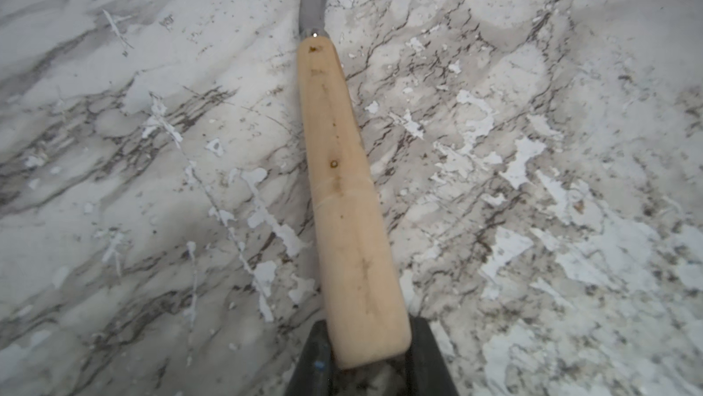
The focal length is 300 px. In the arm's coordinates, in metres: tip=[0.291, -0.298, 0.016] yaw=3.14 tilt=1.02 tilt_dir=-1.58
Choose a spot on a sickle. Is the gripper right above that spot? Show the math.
Sickle: at (362, 296)
Going straight down, the gripper lands at: (360, 332)
Gap right in the picture ≈ 0.000 m
Gap up in the picture ≈ 0.007 m
Picture right, in the arm's axes = (cos(yaw), sin(yaw)) = (cos(3.14), sin(3.14)) = (-1.000, 0.002)
Picture up, in the arm's axes = (-sin(yaw), cos(yaw)) = (-0.002, -1.000)
Move = gap right × picture right + gap up × picture up = 0.000 × (-1.000, 0.002) + 0.007 × (-0.002, -1.000) = (0.000, -0.007) m
Goal = tip + move = (0.291, -0.298) + (0.000, -0.007) = (0.291, -0.305) m
Length of the move = √(0.000² + (-0.007)²) = 0.007 m
Lined up (within 0.02 m)? 0.007 < 0.02, so yes
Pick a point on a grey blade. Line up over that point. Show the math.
Grey blade: at (312, 1)
Going straight down, the gripper lands at: (360, 332)
Gap right in the picture ≈ -0.026 m
Gap up in the picture ≈ 0.155 m
Picture right, in the arm's axes = (cos(yaw), sin(yaw)) = (cos(3.14), sin(3.14)) = (-1.000, 0.002)
Picture up, in the arm's axes = (-sin(yaw), cos(yaw)) = (-0.002, -1.000)
Move = gap right × picture right + gap up × picture up = -0.026 × (-1.000, 0.002) + 0.155 × (-0.002, -1.000) = (0.026, -0.155) m
Goal = tip + move = (0.291, -0.298) + (0.026, -0.155) = (0.317, -0.453) m
Length of the move = √(0.026² + (-0.155)²) = 0.157 m
Lined up before the move (within 0.02 m)? 0.157 ≥ 0.02, so no
